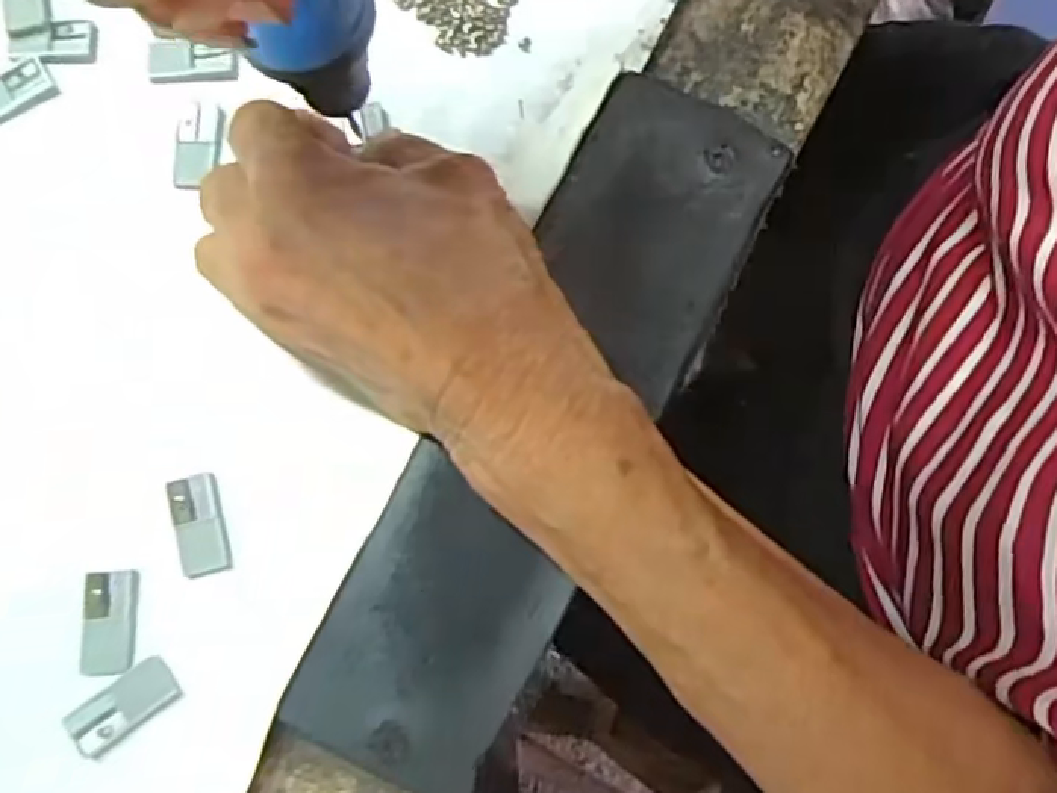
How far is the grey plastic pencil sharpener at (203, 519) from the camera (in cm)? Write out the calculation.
Opposite edges: (188, 477), (209, 574)
Real span ≈ 2.8 cm
Span in the image = sqrt((209 - 188)^2 + (574 - 477)^2) = 99 px
Focal length ≈ 870 px
Distance = focal length * real span / span in the image = 870 * 2.8 / 99 = 24.6 cm
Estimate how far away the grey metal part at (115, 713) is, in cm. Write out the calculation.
Opposite edges: (73, 742), (171, 671)
Real span ≈ 3.2 cm
Span in the image = sqrt((171 - 73)^2 + (742 - 671)^2) = 121 px
Distance = focal length * real span / span in the image = 870 * 3.2 / 121 = 23.0 cm
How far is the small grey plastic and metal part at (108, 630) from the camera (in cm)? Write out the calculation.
Opposite edges: (112, 571), (105, 676)
Real span ≈ 2.9 cm
Span in the image = sqrt((112 - 105)^2 + (676 - 571)^2) = 105 px
Distance = focal length * real span / span in the image = 870 * 2.9 / 105 = 24.0 cm
